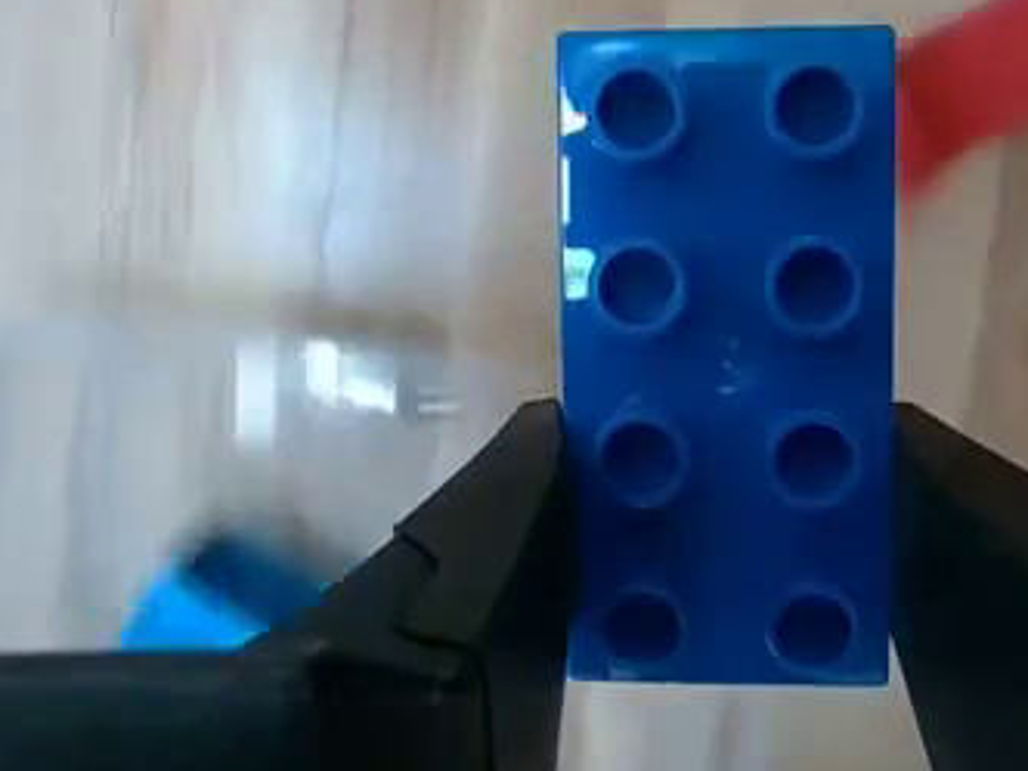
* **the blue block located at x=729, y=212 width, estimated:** 3.0 centimeters
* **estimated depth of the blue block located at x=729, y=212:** 9.1 centimeters
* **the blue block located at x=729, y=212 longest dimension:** 6.0 centimeters
